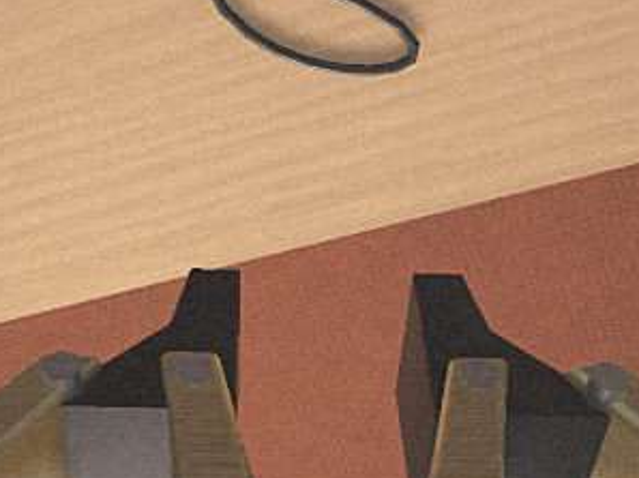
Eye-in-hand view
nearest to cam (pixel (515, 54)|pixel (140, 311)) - pixel (515, 54)
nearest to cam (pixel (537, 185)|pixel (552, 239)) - pixel (537, 185)
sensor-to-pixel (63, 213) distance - 43.3 cm
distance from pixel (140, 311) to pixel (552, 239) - 65.9 cm
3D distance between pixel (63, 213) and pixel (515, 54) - 19.7 cm
